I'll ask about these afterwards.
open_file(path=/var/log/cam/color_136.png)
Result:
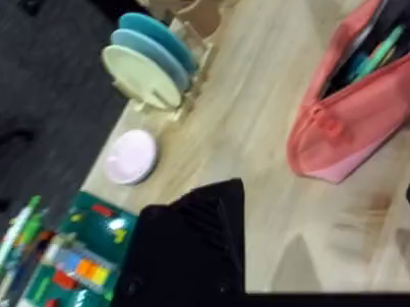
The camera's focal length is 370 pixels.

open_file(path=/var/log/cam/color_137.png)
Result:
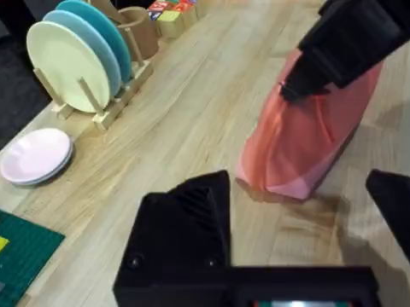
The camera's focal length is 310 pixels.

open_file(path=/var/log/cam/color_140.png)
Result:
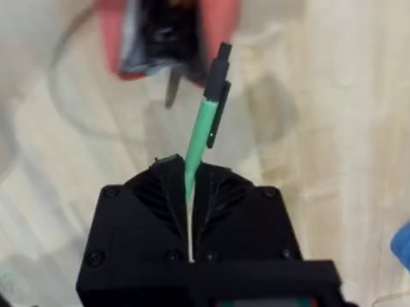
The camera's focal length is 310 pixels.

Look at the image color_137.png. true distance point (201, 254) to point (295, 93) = 0.136 m
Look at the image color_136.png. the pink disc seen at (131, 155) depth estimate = 0.534 m
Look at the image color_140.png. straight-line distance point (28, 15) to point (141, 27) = 0.105 m
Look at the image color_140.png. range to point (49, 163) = 0.328 m
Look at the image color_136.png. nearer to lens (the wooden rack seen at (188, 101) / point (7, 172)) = the wooden rack seen at (188, 101)
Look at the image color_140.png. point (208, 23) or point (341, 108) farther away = point (341, 108)
